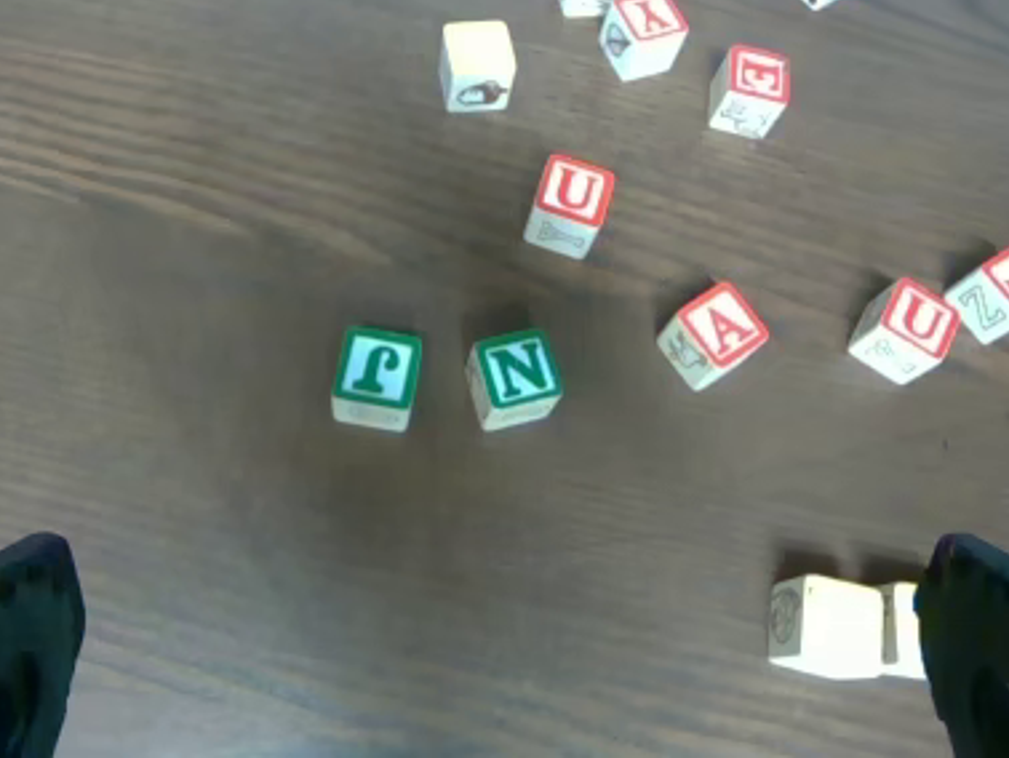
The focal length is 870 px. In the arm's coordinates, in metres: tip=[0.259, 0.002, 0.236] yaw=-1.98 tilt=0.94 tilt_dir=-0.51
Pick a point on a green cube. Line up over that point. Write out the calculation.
Green cube: at (375, 374)
Where the gripper would land: (386, 681)
Error right in the picture ≈ -0.013 m
Error up in the picture ≈ 0.105 m
Picture right, in the arm's axes = (cos(yaw), sin(yaw)) = (cos(-1.98), sin(-1.98)) = (-0.398, -0.917)
Picture up, in the arm's axes = (-sin(yaw), cos(yaw)) = (0.917, -0.398)
Move = error right × picture right + error up × picture up = -0.013 × (-0.398, -0.917) + 0.105 × (0.917, -0.398) = (0.101, -0.030) m
New position = tip + move = (0.259, 0.002) + (0.101, -0.030) = (0.360, -0.028) m
Distance to move = √(0.101² + (-0.030)²) = 0.105 m
Lined up already (within 0.02 m)? 0.105 ≥ 0.02, so no
